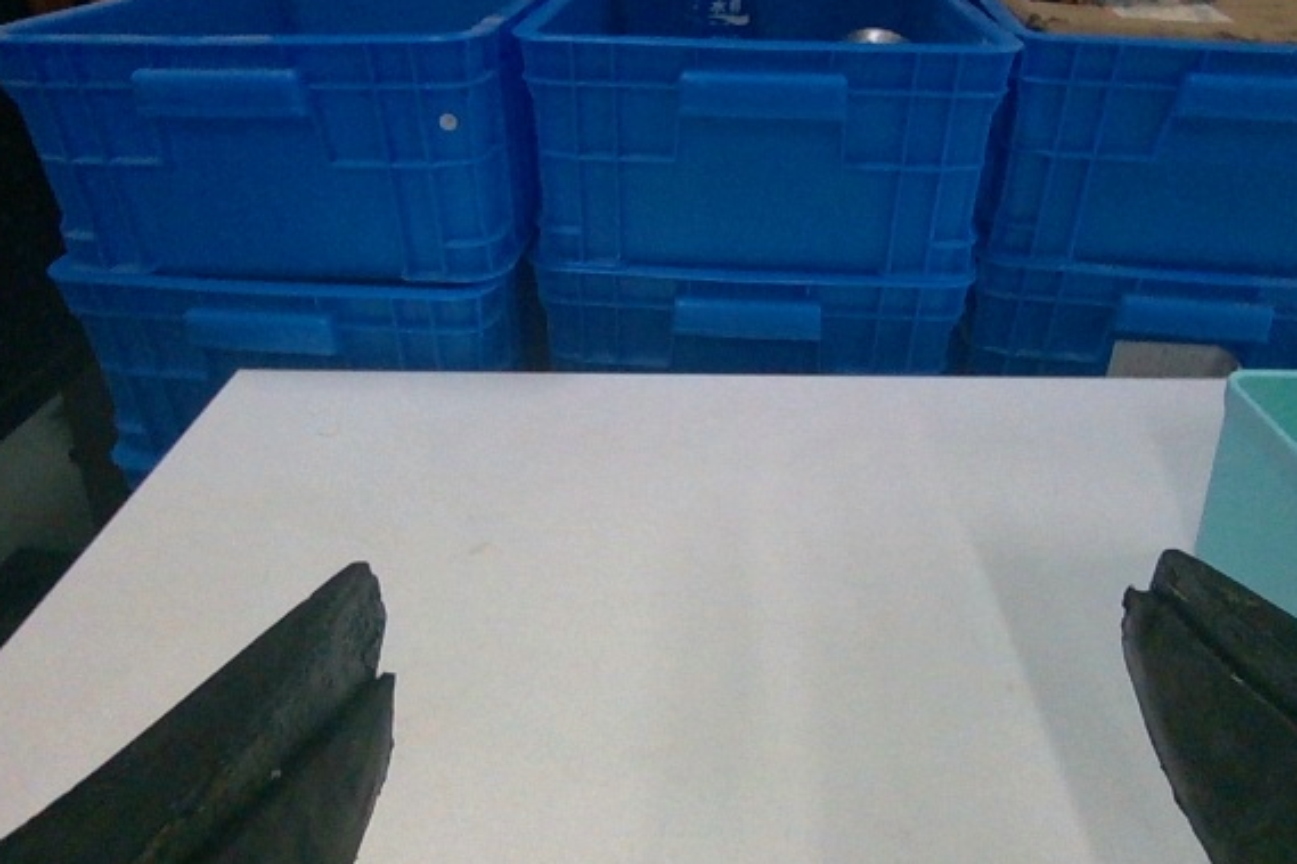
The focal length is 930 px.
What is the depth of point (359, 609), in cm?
9.6
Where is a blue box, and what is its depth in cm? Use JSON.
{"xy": [297, 117], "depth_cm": 55.5}
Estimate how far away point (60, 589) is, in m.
0.448
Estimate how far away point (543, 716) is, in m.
0.385
